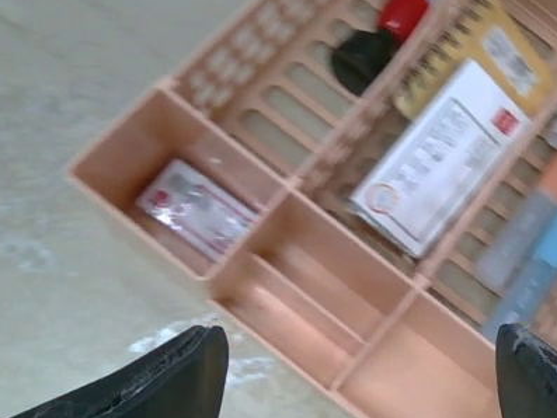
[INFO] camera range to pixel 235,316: 35 cm
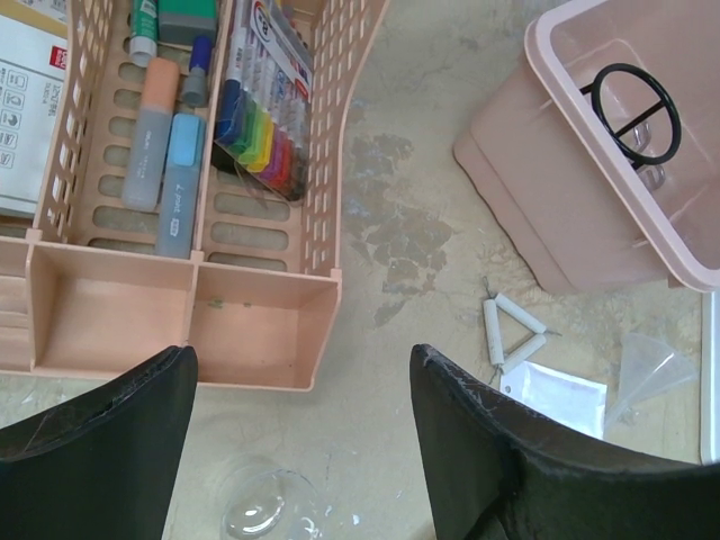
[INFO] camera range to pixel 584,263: 40 cm
